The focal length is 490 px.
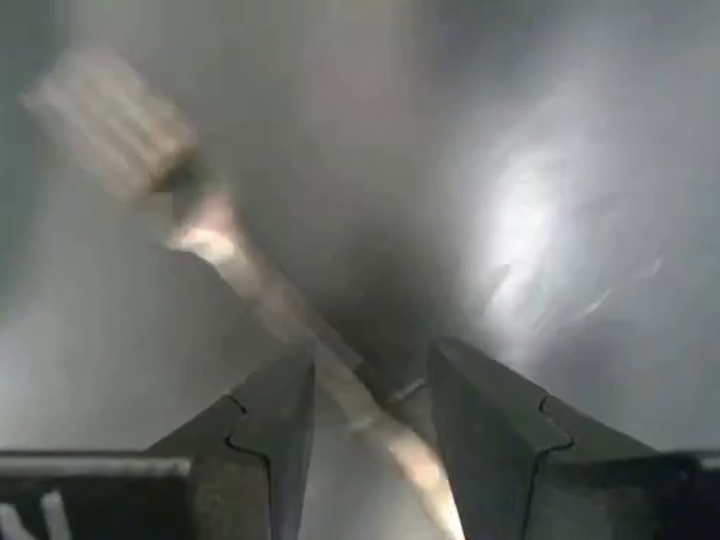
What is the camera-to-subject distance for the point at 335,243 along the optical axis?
0.444 ft

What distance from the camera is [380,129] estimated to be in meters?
0.135

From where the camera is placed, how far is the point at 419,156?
134 mm

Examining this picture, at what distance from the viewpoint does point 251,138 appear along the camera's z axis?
0.137 m

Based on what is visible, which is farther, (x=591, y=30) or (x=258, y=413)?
(x=591, y=30)

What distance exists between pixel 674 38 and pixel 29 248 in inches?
7.43

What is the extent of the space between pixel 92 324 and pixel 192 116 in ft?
0.225

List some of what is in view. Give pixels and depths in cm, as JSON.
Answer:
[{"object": "fork", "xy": [122, 143], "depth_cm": 13.9}]

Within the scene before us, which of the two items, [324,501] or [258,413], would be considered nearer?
[258,413]

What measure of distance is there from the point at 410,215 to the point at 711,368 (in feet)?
0.280

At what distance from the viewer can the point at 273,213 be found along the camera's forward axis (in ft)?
0.448

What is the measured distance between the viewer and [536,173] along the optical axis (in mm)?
132

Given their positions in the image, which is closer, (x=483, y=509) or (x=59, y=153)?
(x=483, y=509)

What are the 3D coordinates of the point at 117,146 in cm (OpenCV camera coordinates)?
(-7.2, -3.7, 13.9)

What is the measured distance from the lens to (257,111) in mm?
137

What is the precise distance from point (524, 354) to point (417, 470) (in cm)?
4.2

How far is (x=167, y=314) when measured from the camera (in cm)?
13.8

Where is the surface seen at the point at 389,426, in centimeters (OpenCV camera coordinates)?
(0.8, 4.3, 13.4)
